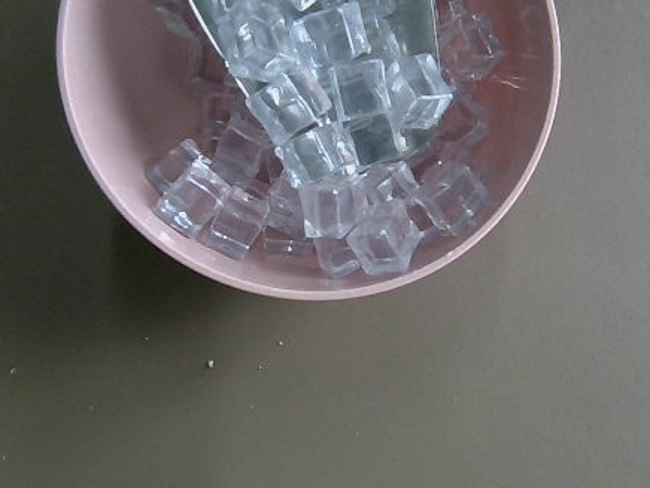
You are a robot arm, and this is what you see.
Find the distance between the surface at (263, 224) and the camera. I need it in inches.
12.4 inches
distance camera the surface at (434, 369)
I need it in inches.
14.2 inches
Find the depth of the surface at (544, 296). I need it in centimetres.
36.4 centimetres
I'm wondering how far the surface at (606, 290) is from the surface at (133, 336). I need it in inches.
9.9 inches
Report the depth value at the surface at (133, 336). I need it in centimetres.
36.1 centimetres
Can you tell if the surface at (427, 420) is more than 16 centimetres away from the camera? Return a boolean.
true
